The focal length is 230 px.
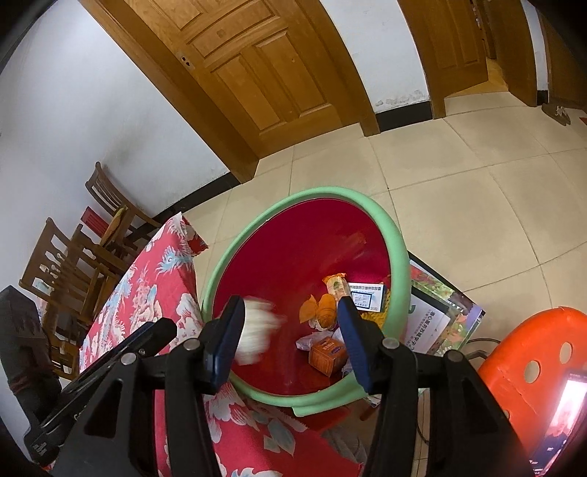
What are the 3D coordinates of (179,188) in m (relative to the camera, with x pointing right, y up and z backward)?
(-0.889, 0.430, -1.591)

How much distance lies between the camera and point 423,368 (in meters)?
0.063

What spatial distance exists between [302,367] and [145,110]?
1.564 meters

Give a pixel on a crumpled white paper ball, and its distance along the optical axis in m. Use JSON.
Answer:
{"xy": [255, 336], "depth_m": 0.320}

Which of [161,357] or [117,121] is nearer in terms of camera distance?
[161,357]

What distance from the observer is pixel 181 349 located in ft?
0.231

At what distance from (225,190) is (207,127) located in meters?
0.529

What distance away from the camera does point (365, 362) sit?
70 mm

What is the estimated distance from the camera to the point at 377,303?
0.362m

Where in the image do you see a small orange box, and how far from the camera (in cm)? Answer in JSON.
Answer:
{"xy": [327, 354], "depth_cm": 32.0}

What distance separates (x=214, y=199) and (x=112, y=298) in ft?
4.238

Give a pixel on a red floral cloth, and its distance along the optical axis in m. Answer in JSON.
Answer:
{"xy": [147, 294], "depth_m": 0.322}

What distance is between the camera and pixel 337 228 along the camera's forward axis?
0.304m

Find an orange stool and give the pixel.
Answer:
(532, 349)

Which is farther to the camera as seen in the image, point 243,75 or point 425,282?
point 243,75

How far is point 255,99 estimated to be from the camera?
3.952 ft

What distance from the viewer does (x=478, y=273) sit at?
0.534 metres

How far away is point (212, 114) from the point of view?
1205 millimetres

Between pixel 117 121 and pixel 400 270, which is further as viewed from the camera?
pixel 117 121

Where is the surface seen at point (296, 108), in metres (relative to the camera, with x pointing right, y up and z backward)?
(0.029, 0.853, -1.247)

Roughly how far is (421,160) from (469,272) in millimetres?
581
